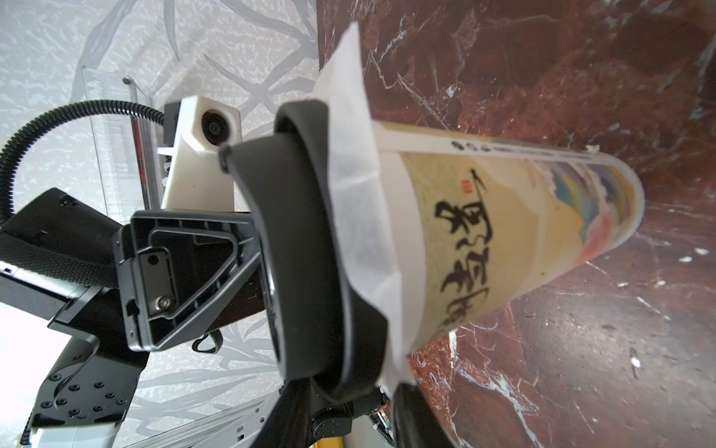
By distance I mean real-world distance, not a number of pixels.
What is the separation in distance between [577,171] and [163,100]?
63.8 centimetres

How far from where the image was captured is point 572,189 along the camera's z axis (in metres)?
0.097

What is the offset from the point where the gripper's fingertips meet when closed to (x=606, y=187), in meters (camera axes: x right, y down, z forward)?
(0.113, -0.066, 0.016)

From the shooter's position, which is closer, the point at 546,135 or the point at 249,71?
the point at 546,135

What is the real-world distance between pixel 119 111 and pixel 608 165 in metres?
0.335

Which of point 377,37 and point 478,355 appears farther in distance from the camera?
point 377,37

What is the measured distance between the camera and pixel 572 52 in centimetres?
15.0

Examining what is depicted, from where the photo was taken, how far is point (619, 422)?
0.149 meters

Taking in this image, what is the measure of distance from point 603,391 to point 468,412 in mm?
135

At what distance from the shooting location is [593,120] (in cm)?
14.5

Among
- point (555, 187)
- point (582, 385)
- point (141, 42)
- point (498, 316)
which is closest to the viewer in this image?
point (555, 187)

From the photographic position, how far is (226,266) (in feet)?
0.354

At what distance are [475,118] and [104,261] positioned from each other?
0.300 m

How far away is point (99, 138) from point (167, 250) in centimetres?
52.5

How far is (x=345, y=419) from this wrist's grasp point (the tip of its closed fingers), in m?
0.330

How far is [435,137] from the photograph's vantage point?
0.257 ft

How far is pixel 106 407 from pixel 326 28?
57.7 cm

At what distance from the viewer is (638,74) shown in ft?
0.418

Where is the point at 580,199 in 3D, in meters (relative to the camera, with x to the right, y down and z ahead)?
(0.090, -0.009, 0.098)

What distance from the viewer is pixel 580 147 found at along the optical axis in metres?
0.151

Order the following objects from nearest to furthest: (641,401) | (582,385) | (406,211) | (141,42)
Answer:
(406,211), (641,401), (582,385), (141,42)

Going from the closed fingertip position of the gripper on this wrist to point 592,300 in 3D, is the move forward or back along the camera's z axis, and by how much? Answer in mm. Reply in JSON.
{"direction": "forward", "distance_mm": 59}

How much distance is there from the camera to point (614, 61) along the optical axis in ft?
0.442

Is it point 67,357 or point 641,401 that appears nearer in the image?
point 641,401

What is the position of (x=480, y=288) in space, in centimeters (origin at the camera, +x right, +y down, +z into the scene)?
(3.8, 1.7, 7.4)

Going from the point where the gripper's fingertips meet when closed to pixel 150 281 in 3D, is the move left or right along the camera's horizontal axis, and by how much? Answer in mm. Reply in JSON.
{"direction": "left", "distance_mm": 98}

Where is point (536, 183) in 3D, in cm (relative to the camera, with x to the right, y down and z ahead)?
(6.4, -1.3, 8.6)
